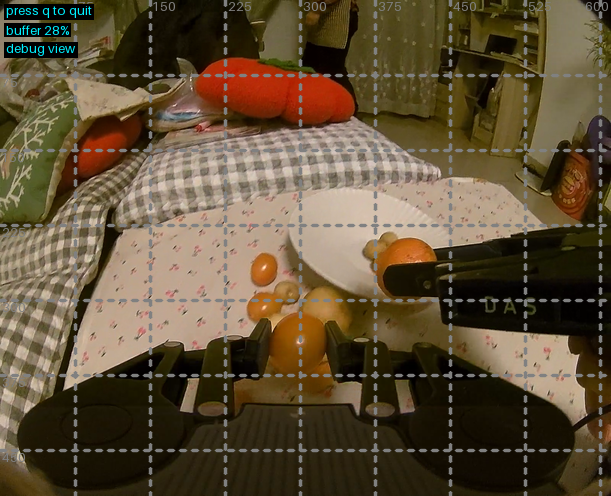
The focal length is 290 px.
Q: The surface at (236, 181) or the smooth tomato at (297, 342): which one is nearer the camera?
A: The smooth tomato at (297, 342) is closest.
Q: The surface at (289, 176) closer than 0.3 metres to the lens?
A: no
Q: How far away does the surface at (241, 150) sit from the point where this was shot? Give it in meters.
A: It's roughly 0.474 metres from the lens.
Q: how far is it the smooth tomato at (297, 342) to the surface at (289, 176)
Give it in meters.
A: Around 0.374 metres, point to point.
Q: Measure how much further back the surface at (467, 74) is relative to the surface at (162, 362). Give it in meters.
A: Depth difference is 1.526 metres.
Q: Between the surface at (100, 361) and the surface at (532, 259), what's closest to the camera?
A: The surface at (532, 259) is closer to the camera.
